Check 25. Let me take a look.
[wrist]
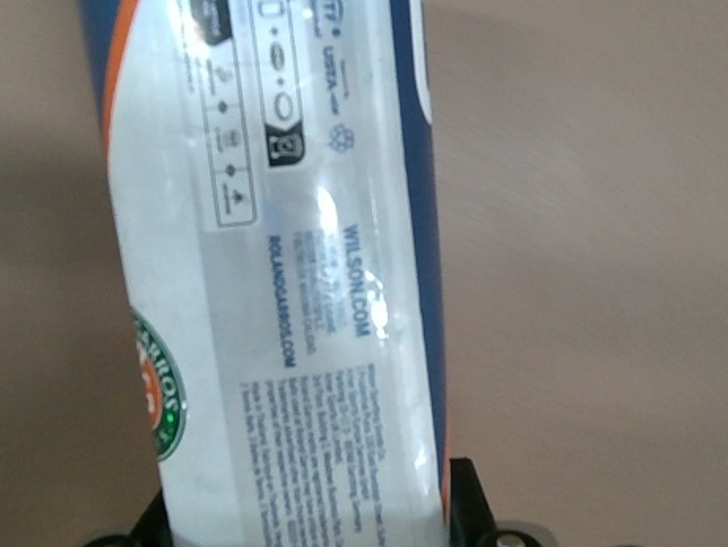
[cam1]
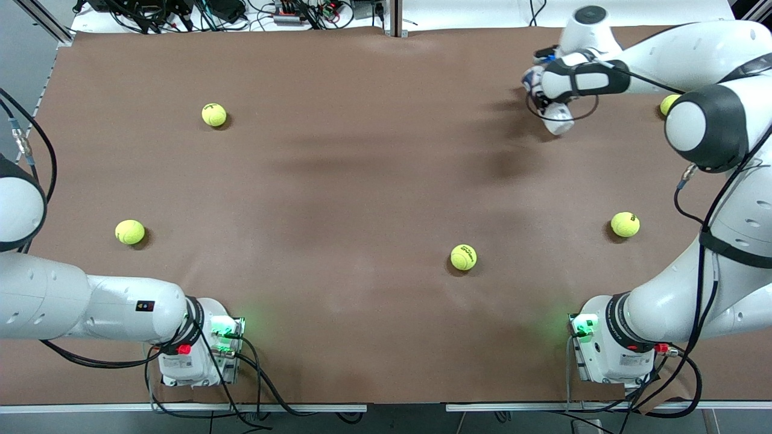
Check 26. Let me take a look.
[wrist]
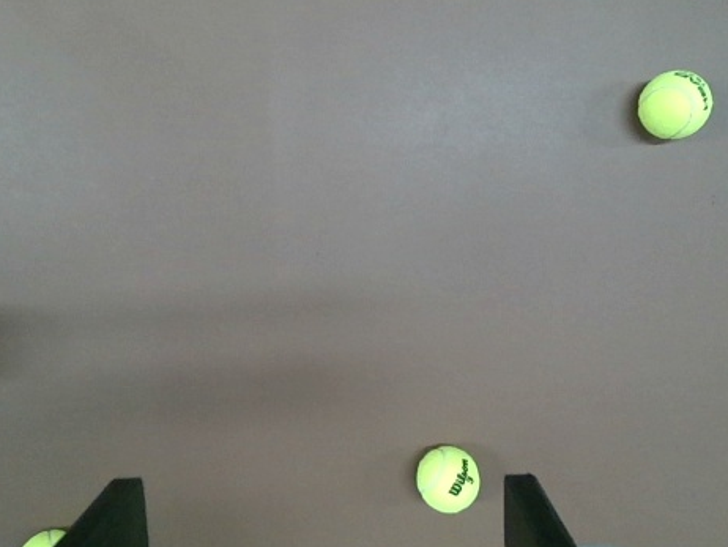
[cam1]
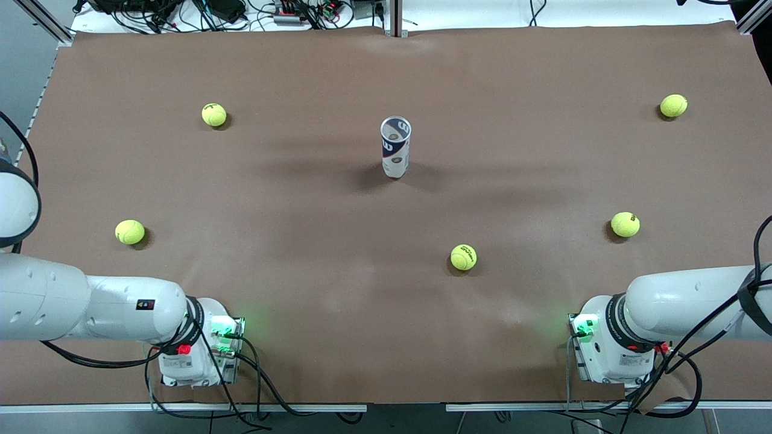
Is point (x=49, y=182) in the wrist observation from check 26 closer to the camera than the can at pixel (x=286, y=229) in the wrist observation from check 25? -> nope
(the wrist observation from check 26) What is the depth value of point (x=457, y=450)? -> 67.1 cm
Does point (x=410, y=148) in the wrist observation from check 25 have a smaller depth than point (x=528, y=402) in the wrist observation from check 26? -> yep
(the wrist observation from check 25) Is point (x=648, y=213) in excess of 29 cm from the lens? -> nope
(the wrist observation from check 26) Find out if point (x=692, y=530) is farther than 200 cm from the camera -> nope
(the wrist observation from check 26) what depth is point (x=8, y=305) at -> 68.8 cm
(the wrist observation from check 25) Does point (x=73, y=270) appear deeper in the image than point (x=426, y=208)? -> yep
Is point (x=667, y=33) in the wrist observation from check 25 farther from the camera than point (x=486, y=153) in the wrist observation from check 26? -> nope
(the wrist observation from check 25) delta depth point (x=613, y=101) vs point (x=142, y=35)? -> 10.4 cm
